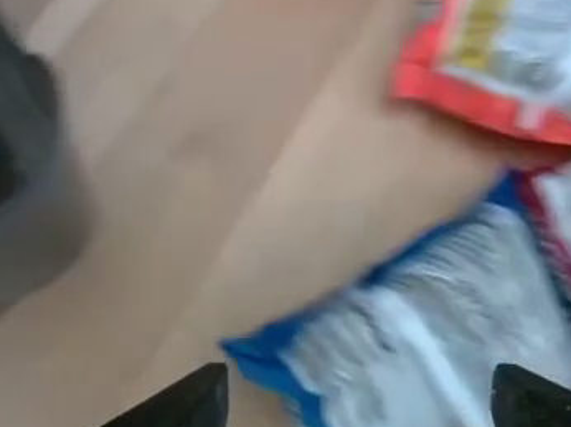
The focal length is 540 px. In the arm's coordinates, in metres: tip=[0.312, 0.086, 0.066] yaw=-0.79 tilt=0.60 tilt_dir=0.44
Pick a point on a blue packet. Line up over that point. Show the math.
Blue packet: at (378, 360)
Going straight down, the gripper lands at: (306, 389)
Offset right in the image ≈ 0.021 m
Offset up in the image ≈ 0.009 m
Image right, in the arm's axes = (cos(yaw), sin(yaw)) = (cos(-0.79), sin(-0.79)) = (0.704, -0.710)
Image up, in the arm's axes = (-sin(yaw), cos(yaw)) = (0.710, 0.704)
Move = offset right × image right + offset up × image up = 0.021 × (0.704, -0.710) + 0.009 × (0.710, 0.704) = (0.021, -0.009) m
Goal = tip + move = (0.312, 0.086) + (0.021, -0.009) = (0.333, 0.077) m
Length of the move = √(0.021² + (-0.009)²) = 0.023 m
Already lined up (within 0.02 m)? 0.023 ≥ 0.02, so no
